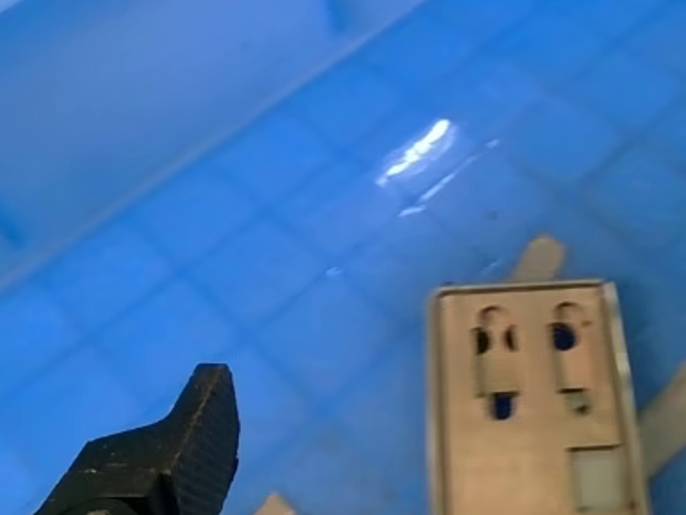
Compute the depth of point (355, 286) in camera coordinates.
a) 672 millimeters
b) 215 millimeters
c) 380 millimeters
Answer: b)
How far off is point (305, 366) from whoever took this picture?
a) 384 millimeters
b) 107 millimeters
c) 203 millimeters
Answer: c)
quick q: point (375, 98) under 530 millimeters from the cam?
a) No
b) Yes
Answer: b)
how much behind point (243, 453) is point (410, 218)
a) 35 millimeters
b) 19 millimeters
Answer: a)
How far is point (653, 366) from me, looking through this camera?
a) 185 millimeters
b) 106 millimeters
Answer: a)
